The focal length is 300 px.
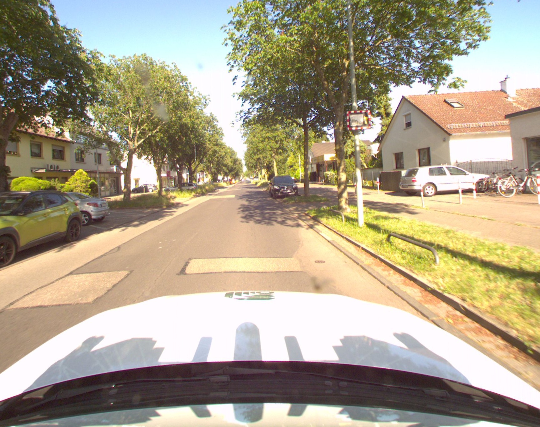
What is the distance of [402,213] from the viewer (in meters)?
10.5

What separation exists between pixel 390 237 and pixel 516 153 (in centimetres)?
1173

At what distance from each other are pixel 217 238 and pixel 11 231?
4.66 meters

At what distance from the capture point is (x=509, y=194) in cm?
1335

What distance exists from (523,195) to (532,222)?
6635 millimetres

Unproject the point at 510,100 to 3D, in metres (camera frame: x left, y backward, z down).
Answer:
(-15.79, -20.70, -7.45)

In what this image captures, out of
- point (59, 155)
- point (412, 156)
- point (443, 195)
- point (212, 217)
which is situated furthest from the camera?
point (59, 155)

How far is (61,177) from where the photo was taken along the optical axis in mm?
27279

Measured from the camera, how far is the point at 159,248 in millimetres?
6954

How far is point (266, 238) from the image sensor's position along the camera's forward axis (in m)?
7.85

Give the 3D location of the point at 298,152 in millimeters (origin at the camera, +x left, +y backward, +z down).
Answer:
(-3110, -34790, -7050)

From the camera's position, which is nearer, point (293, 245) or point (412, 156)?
point (293, 245)

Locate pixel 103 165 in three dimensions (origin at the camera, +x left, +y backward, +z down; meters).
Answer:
(21.48, -36.77, -5.98)

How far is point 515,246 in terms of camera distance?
5445 millimetres

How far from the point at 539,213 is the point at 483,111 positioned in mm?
13847

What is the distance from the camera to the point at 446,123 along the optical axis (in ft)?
59.4

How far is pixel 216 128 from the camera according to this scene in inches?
1618

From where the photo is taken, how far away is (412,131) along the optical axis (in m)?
21.6

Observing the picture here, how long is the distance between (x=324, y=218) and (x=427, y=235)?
364 cm

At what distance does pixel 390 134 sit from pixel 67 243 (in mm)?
23562

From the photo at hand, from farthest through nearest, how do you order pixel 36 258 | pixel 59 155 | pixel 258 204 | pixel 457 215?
1. pixel 59 155
2. pixel 258 204
3. pixel 457 215
4. pixel 36 258

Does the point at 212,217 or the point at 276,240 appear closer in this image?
the point at 276,240

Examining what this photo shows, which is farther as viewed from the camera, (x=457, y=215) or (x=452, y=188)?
(x=452, y=188)
